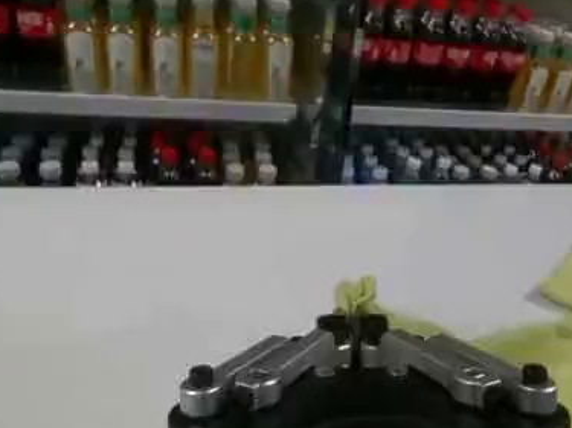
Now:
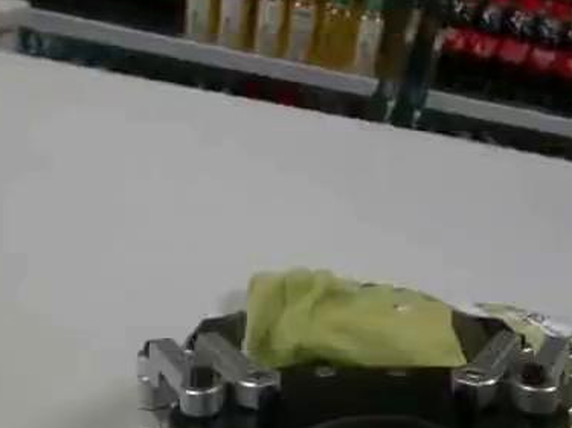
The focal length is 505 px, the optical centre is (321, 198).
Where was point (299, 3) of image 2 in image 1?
[198, 35]
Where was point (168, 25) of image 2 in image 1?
[48, 78]
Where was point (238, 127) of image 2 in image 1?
[169, 238]
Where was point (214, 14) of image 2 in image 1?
[101, 59]
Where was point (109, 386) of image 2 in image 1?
out of view
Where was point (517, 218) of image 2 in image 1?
[507, 289]
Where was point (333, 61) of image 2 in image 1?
[245, 92]
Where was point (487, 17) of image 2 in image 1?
[398, 22]
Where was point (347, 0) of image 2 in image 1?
[249, 25]
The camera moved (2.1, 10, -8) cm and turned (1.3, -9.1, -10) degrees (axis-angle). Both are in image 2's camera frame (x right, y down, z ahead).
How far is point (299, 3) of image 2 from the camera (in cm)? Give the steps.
Match in image 1: (198, 35)
Lens distortion: small
Corrected for the turn = (198, 35) rotated by (-1.3, 9.1, 10) degrees = (309, 39)
Parallax in y = 39 - 3 = 36 px
Pixels from centre = 39 - 198 = -159 px
Depth = (focal length * move down - pixels from centre * move ahead) / parallax = (505 * 10 - (-159) * (-8)) / 36 = (5050 - 1272) / 36 = 3778 / 36 = 104.9 cm
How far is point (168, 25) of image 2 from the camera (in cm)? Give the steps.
Match in image 1: (48, 78)
Lens distortion: small
Corrected for the turn = (48, 78) rotated by (-1.3, 9.1, 10) degrees = (167, 62)
Parallax in y = 62 - 25 = 37 px
Pixels from centre = 62 - 198 = -136 px
Depth = (focal length * move down - pixels from centre * move ahead) / parallax = (505 * 10 - (-136) * (-8)) / 37 = (5050 - 1088) / 37 = 3962 / 37 = 107.1 cm
